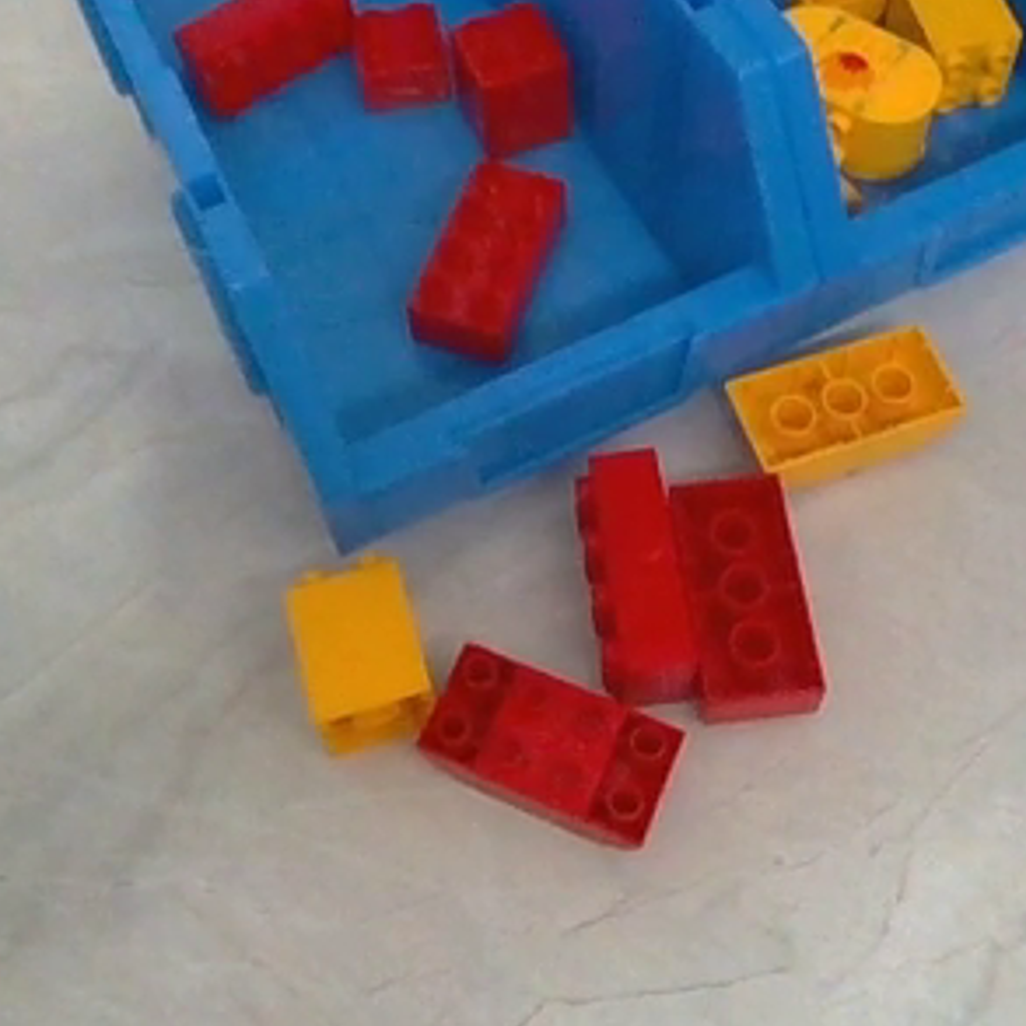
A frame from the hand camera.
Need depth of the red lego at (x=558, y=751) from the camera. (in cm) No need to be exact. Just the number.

35

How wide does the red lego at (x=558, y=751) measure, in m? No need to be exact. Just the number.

0.03

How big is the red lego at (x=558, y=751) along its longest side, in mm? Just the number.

62

